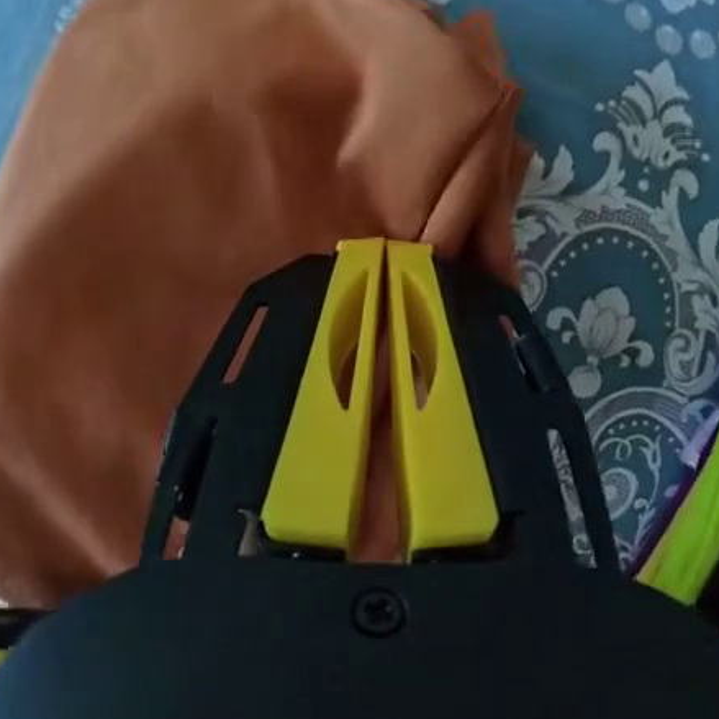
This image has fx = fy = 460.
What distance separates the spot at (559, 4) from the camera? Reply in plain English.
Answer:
The z-distance from the camera to the spot at (559, 4) is 10.3in.
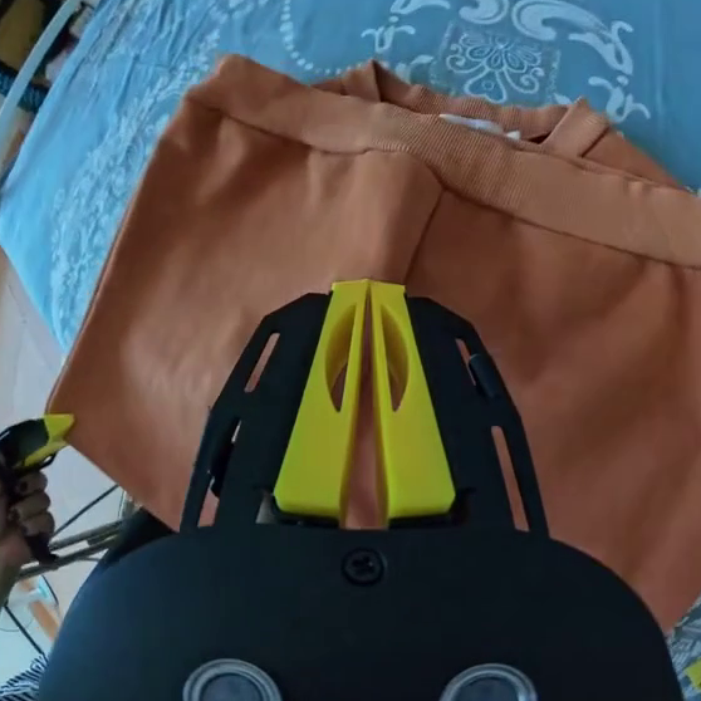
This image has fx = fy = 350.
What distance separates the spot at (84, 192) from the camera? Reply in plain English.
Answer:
The z-distance from the camera to the spot at (84, 192) is 21.0in.
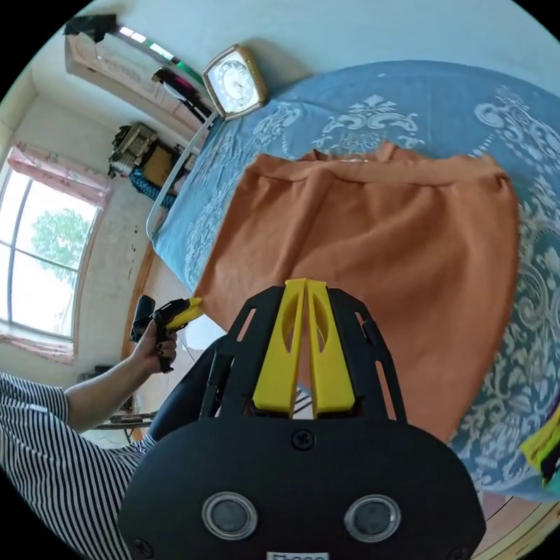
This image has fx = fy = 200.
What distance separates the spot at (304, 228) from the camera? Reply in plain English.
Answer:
The z-distance from the camera to the spot at (304, 228) is 15.3in.
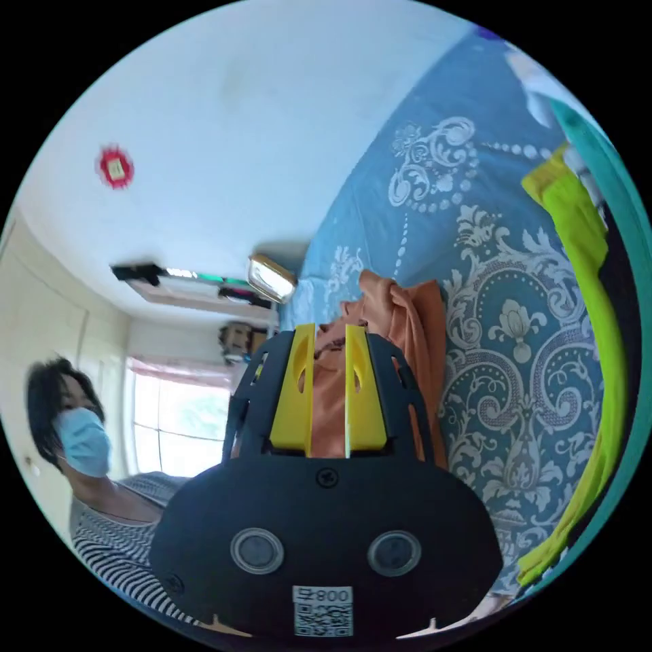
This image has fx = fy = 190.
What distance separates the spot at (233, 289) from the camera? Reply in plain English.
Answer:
The z-distance from the camera to the spot at (233, 289) is 73.0in.
